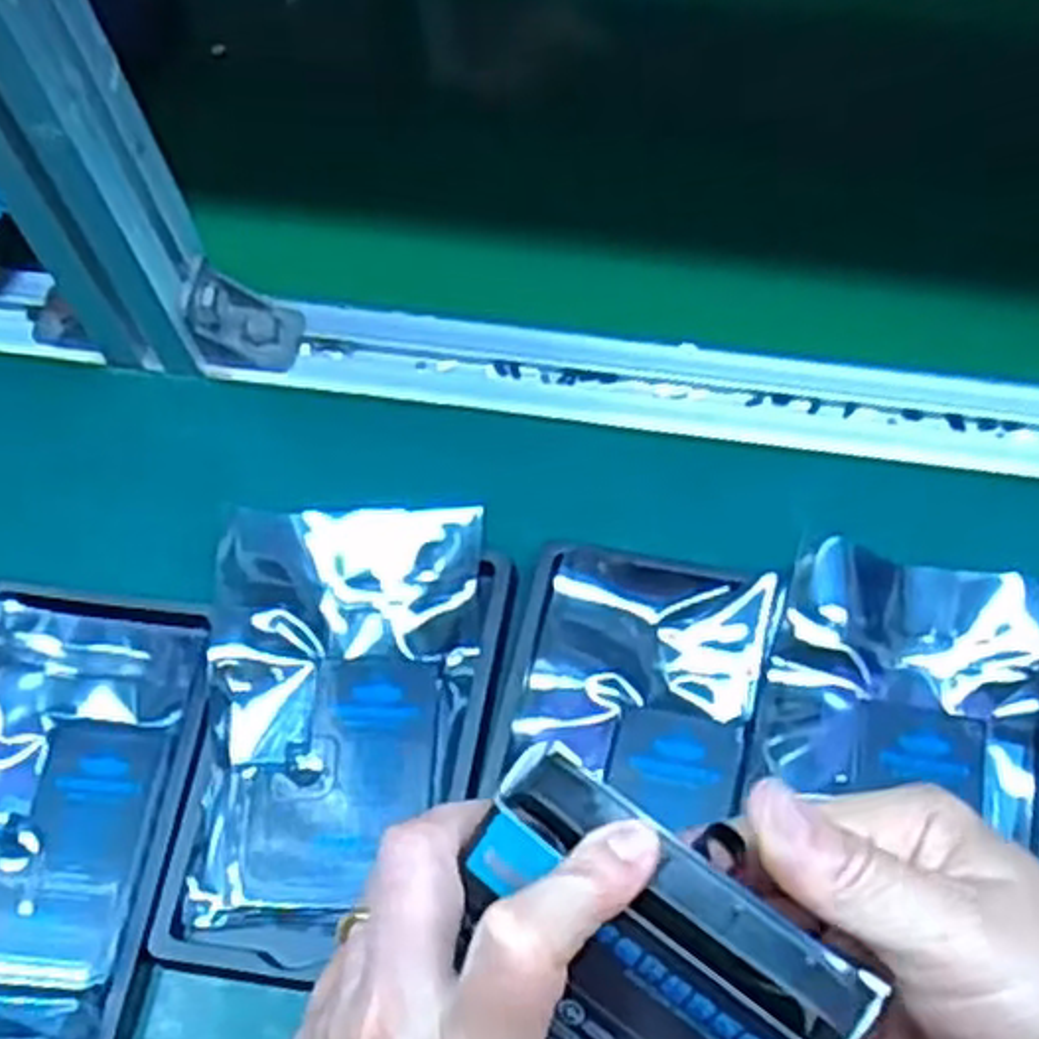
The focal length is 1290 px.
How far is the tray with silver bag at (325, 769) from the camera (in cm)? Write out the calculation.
Edge pixels: (376, 506), (291, 984)
True size ≈ 16.7 cm
Size in the image = √((376 - 291)² + (984 - 506)²) = 485 px
Distance = focal length × true size / size in the image = 1290 × 16.7 / 485 = 44.4 cm
